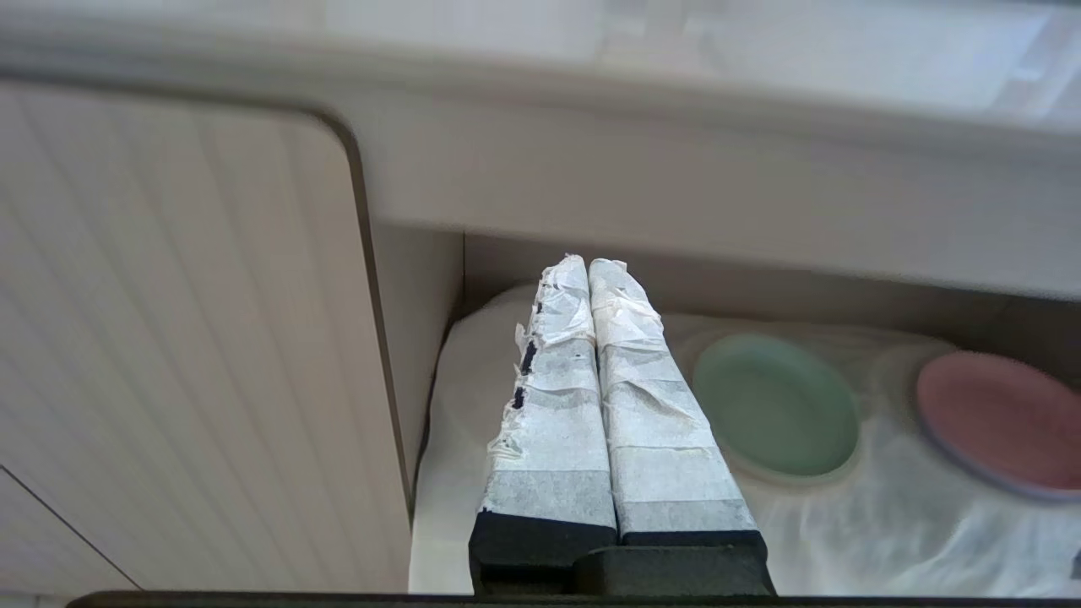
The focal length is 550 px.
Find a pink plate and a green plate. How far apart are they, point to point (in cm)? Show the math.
Pink plate: at (1000, 412), depth: about 67.0 cm
Green plate: at (771, 391), depth: about 67.9 cm
Difference across the image: about 27.8 cm
Depth difference = 67.9 - 67.0 = 0.9 cm
Straight-line distance = sqrt(difference across the image^2 + depth difference^2) = sqrt(27.8^2 + 0.9^2) = 27.8 cm
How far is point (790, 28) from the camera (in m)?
0.301
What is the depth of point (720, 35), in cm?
28.5
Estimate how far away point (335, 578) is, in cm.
64.4
